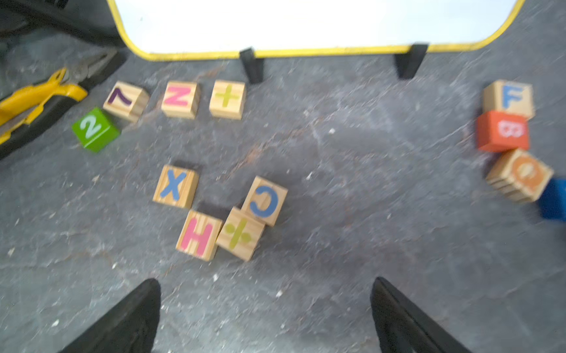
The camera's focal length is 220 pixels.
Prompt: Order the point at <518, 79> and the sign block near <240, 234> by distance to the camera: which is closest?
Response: sign block near <240, 234>

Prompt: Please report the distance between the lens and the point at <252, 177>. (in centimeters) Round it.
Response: 20

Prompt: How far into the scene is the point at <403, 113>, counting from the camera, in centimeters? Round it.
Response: 22

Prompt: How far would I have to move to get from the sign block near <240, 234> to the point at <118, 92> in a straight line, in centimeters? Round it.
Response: 18

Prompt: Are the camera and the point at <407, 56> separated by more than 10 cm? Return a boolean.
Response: true

